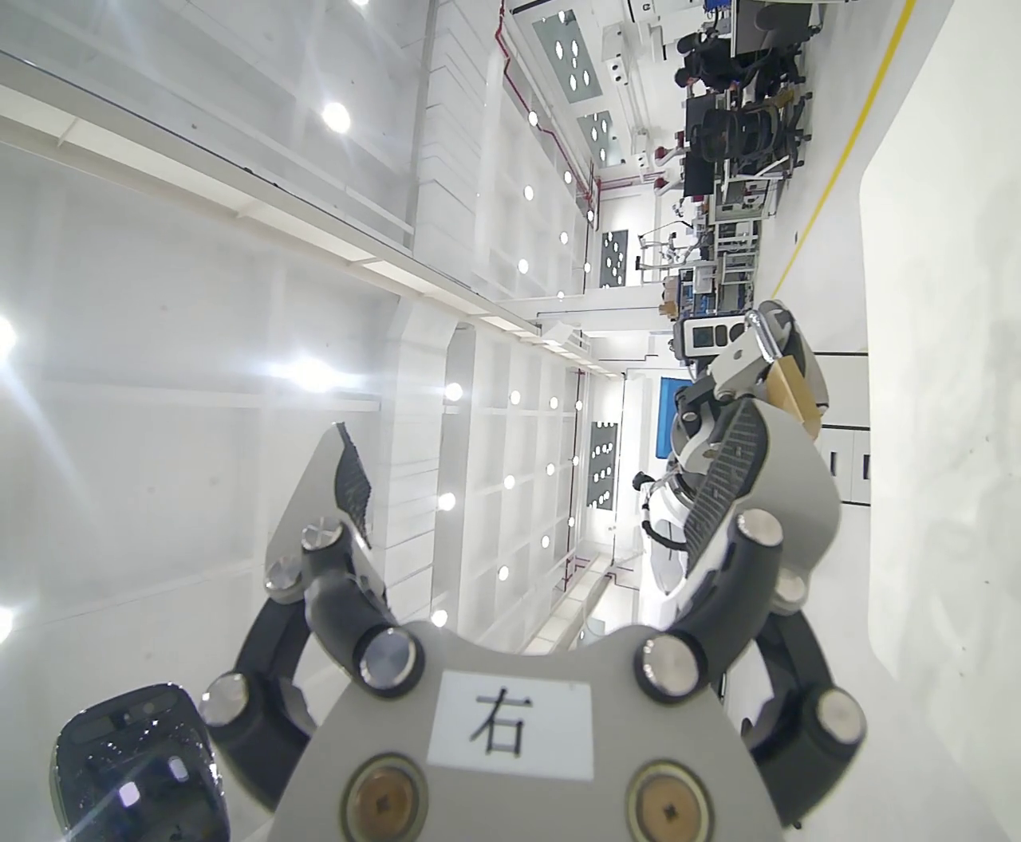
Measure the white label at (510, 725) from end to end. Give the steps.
Physical size ~ 2.2 cm
Edges: (435, 718), (592, 733)
Apparent size = sqrt((592 - 435)**2 + (733 - 718)**2) = 158 px
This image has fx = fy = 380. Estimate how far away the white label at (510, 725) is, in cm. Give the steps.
Distance from the camera = focal length * physical size / apparent size = 380 * 2.2 / 158 = 5.3 cm
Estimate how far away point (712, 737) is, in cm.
4.8
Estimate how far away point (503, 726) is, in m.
0.05
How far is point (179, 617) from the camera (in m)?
2.67
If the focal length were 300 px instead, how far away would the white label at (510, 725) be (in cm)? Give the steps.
Distance from the camera = focal length * physical size / apparent size = 300 * 2.2 / 158 = 4.2 cm
